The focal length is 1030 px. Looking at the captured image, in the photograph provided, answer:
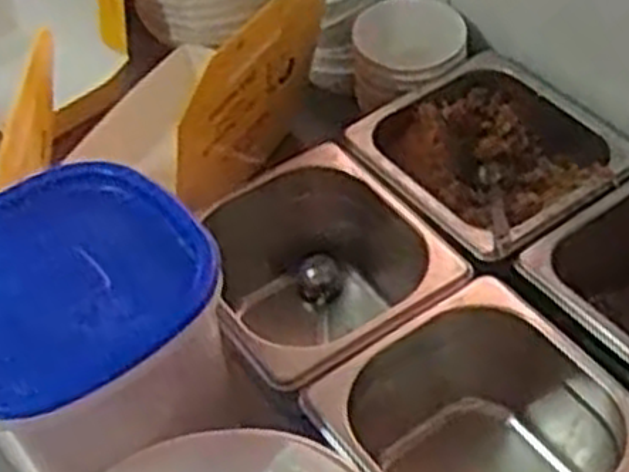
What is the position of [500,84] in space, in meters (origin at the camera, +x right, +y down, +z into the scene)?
(0.147, -0.120, 0.812)

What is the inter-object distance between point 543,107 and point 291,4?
0.698 feet

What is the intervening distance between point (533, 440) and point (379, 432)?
0.106 metres

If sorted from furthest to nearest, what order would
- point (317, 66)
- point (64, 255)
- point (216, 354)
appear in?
point (317, 66) > point (216, 354) > point (64, 255)

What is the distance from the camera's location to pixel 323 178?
0.756m

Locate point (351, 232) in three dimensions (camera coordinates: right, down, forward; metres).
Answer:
(0.029, -0.003, 0.797)

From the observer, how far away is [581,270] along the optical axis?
29.04 inches

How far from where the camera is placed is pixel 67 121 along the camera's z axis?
2.981 ft

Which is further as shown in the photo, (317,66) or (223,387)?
(317,66)

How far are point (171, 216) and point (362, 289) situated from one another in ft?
0.763

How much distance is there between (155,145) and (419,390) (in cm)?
39.7

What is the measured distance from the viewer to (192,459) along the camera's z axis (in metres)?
0.594

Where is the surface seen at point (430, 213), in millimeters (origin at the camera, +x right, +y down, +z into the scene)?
(82, -15, 716)

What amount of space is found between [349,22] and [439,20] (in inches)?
3.09

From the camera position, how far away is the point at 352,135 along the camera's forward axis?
30.64 inches

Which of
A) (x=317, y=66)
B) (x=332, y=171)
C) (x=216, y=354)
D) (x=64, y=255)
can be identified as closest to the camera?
(x=64, y=255)

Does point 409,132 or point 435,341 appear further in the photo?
point 409,132

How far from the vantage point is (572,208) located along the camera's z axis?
703 millimetres

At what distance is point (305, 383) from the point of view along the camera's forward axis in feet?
2.069

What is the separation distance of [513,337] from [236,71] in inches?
10.33

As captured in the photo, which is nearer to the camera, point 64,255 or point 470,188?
point 64,255

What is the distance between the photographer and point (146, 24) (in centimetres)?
95.5

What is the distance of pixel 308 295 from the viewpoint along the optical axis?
0.785 meters
